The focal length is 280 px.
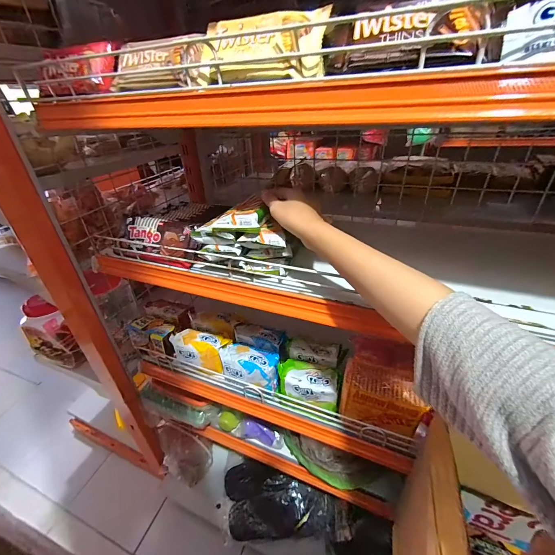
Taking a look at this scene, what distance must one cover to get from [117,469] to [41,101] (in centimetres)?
118.6

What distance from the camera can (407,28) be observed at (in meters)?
0.25

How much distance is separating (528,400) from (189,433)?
0.89 m

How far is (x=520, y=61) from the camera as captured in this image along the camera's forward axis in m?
0.22

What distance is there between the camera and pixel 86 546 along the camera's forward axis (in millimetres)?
884

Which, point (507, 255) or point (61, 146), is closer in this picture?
point (61, 146)

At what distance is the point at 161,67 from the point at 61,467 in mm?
1480

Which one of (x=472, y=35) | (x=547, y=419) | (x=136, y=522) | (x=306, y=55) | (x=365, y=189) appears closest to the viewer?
(x=547, y=419)

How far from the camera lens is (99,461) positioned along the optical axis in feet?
3.34

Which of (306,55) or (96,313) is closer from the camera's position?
(306,55)

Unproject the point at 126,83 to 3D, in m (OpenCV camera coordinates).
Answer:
(-0.194, -0.246, 0.351)

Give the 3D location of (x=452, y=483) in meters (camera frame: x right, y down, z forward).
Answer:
(0.198, 0.236, 0.335)

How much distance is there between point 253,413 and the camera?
2.093 feet

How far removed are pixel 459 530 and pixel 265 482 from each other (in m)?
0.65

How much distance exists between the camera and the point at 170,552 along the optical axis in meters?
0.85

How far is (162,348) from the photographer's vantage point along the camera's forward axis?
66.9 centimetres

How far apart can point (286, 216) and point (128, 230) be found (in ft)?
1.08

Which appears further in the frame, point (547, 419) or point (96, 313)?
point (96, 313)

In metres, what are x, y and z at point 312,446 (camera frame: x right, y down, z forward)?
(0.071, 0.360, 0.608)

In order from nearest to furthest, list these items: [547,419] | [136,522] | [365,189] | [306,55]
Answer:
[547,419]
[306,55]
[365,189]
[136,522]

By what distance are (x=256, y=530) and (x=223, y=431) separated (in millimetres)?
298

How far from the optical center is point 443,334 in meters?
0.23

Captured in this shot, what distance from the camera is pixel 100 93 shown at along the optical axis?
37.0 cm
